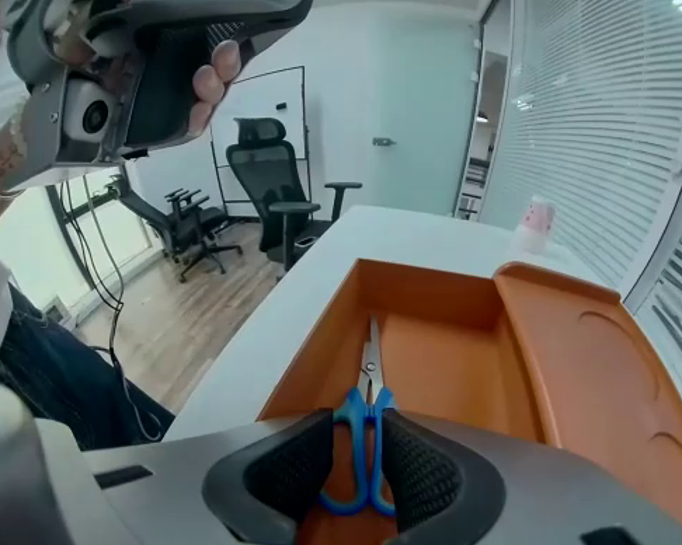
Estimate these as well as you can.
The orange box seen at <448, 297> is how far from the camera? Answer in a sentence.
In camera coordinates, the orange box seen at <448, 297> has a depth of 0.167 m.
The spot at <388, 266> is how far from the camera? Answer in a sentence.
In camera coordinates, the spot at <388, 266> has a depth of 0.176 m.
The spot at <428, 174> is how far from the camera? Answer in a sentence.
In camera coordinates, the spot at <428, 174> has a depth of 1.918 m.
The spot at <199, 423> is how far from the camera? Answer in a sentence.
In camera coordinates, the spot at <199, 423> has a depth of 0.117 m.
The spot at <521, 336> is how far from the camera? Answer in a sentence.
In camera coordinates, the spot at <521, 336> has a depth of 0.092 m.
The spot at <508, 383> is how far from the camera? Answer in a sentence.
In camera coordinates, the spot at <508, 383> has a depth of 0.113 m.
